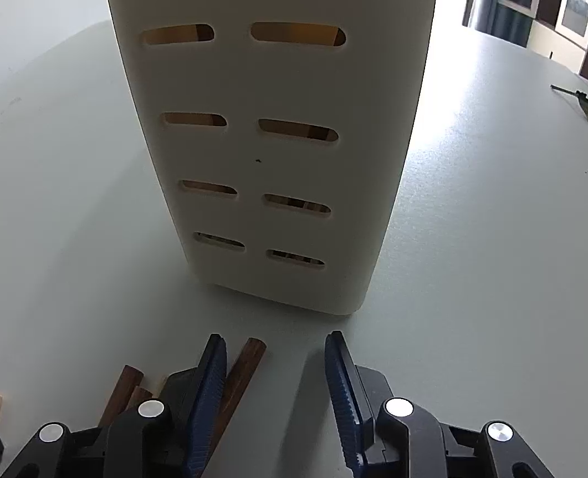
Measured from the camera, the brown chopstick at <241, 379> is 12 cm away.
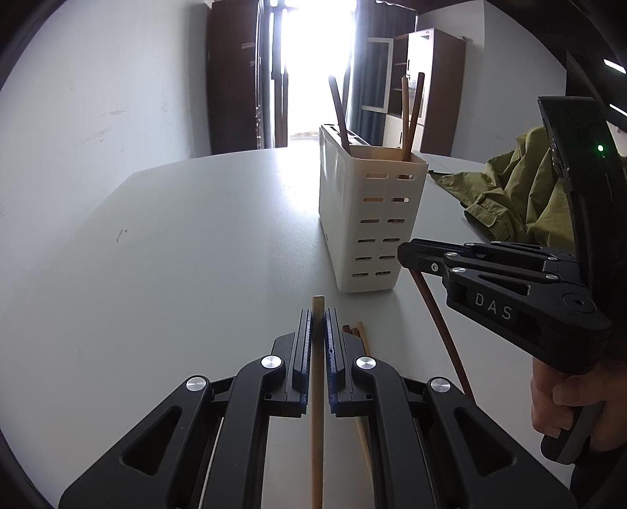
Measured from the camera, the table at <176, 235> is 38 cm away.
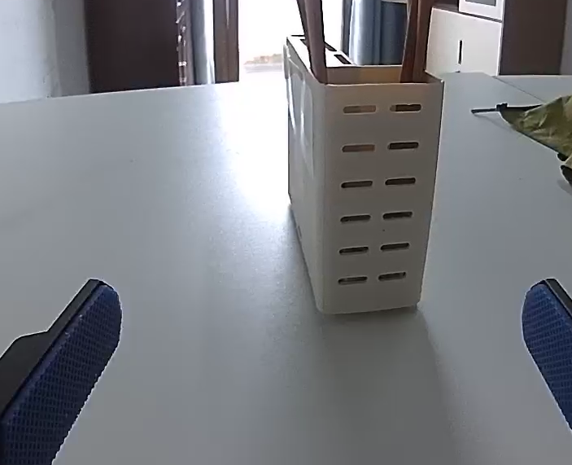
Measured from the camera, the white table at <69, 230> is 46 cm away.
